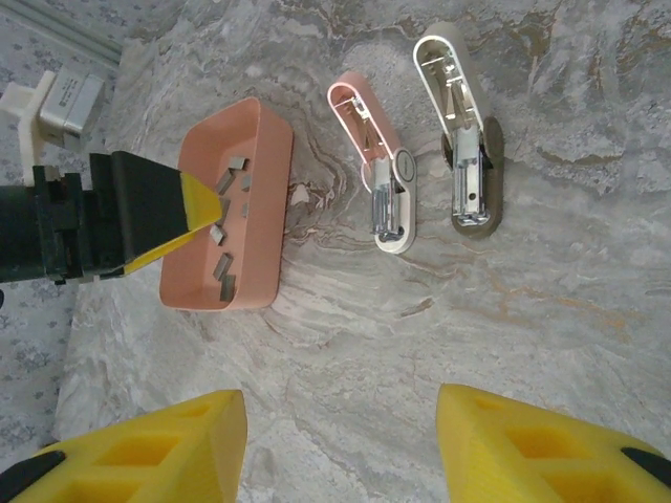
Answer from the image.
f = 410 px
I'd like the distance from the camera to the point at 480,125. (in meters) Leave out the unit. 0.220
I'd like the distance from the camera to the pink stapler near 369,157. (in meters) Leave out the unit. 0.268
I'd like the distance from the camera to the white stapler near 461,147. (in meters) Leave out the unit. 0.229
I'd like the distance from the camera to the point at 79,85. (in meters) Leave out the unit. 0.247
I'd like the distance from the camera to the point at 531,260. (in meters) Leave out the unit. 0.215
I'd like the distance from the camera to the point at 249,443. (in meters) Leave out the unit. 0.331
